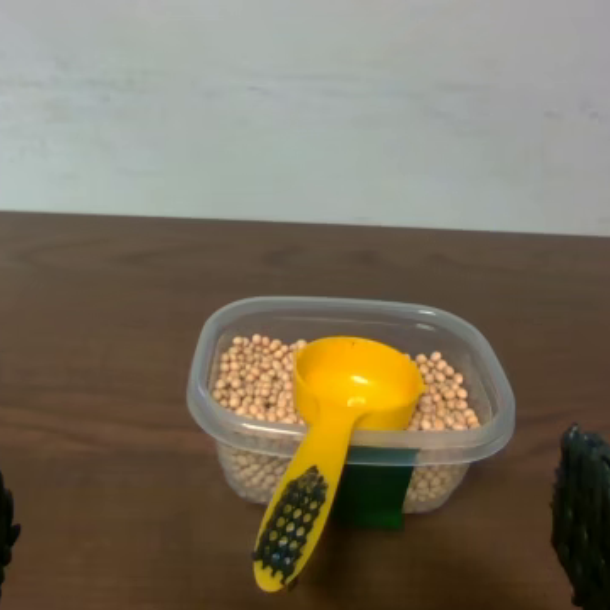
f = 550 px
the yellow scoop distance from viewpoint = 288 mm.
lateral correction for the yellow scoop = Right 46 mm.
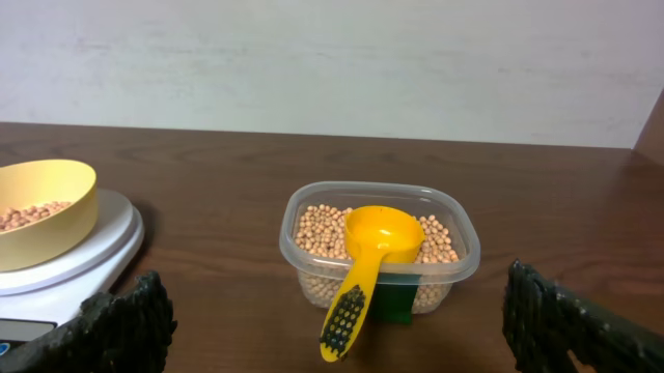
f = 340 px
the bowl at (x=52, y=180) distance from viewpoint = 328 mm.
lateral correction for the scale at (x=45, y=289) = Left 231 mm.
